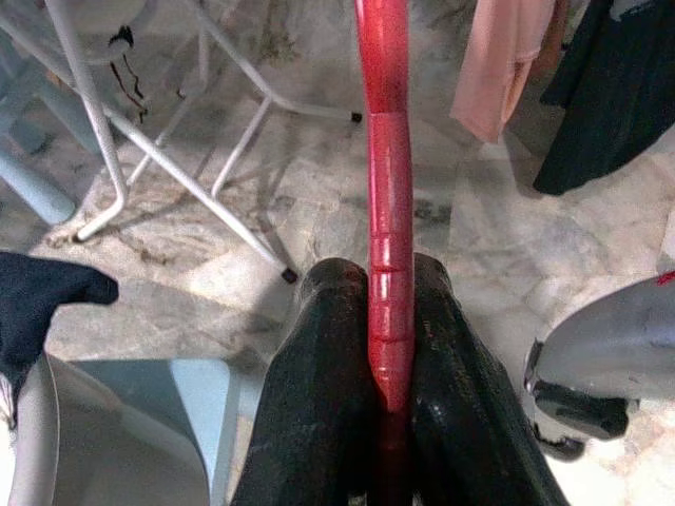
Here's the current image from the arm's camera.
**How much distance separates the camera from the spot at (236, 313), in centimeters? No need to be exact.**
The camera is 90 centimeters from the spot at (236, 313).

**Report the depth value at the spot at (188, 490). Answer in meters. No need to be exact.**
About 0.42 meters from the camera.

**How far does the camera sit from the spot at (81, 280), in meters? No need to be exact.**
I'd say 0.30 meters.

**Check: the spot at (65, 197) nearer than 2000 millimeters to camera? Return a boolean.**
True

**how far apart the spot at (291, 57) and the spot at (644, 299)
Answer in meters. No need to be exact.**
Roughly 1.25 meters in a straight line.

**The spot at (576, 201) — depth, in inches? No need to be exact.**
37 inches or so.

